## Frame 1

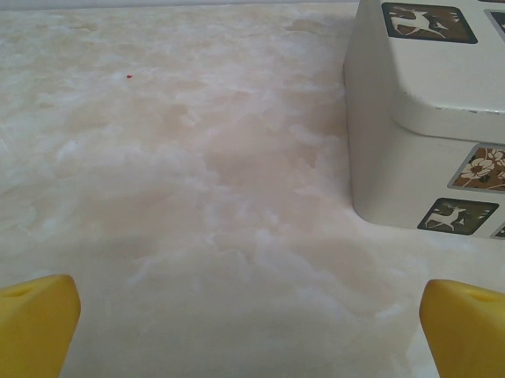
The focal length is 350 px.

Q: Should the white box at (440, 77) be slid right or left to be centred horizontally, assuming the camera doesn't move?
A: Left
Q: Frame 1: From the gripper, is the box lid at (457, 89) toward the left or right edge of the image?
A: Right
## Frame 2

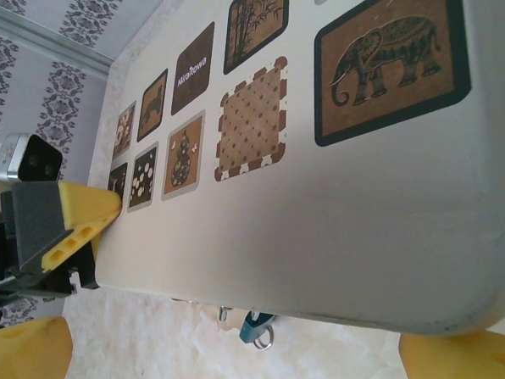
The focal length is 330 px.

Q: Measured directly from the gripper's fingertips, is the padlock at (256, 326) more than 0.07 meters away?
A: Yes
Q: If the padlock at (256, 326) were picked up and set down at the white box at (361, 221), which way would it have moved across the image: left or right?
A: Right
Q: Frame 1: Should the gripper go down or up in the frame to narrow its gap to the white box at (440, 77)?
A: Up
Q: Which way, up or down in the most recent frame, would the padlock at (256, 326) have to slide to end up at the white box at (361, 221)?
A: Up
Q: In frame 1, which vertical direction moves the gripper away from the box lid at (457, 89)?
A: Down
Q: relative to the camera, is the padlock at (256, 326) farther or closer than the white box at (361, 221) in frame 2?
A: Farther
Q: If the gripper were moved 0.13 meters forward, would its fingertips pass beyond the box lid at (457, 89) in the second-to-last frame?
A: Yes
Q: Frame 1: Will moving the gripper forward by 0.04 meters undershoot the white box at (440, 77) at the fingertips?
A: Yes
